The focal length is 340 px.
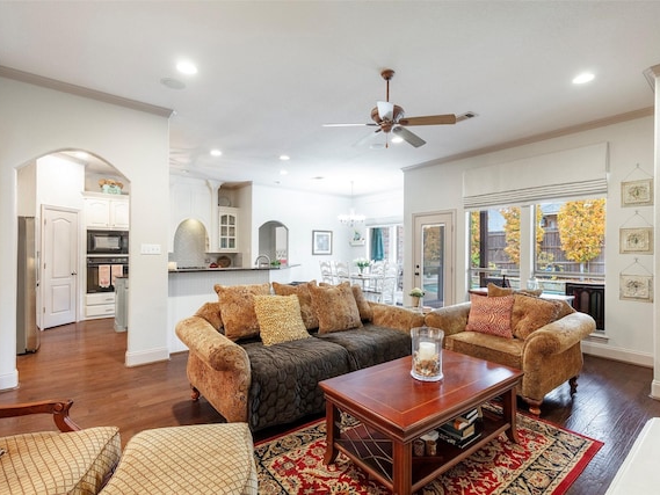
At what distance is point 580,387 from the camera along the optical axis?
314 cm

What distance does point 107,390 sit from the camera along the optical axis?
3.11m

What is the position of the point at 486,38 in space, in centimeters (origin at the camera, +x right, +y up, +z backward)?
(116, 155, -250)

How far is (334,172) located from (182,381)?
15.4 ft

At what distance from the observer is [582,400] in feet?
9.38

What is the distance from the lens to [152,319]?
3.85 m

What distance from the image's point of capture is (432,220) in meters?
5.98

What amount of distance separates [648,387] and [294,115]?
4.52 m

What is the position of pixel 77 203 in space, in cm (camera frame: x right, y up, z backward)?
(-443, 77, -608)

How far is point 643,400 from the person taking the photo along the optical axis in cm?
285

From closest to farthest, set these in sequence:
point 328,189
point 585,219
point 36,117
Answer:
point 36,117
point 585,219
point 328,189

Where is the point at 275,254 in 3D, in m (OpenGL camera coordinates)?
(-1.37, -0.18, -8.68)

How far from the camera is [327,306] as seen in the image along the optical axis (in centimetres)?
333

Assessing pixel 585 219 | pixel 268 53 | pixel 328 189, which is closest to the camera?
pixel 268 53

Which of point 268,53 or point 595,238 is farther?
point 595,238

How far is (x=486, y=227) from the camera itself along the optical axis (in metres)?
5.59

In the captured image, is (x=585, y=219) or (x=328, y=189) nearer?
(x=585, y=219)

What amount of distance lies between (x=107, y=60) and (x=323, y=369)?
10.2 feet

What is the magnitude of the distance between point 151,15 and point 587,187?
15.8 feet

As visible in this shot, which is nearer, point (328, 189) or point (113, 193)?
point (113, 193)

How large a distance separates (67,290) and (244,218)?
360 centimetres

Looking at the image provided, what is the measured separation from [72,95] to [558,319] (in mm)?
5160

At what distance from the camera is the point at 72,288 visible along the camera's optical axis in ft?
19.6
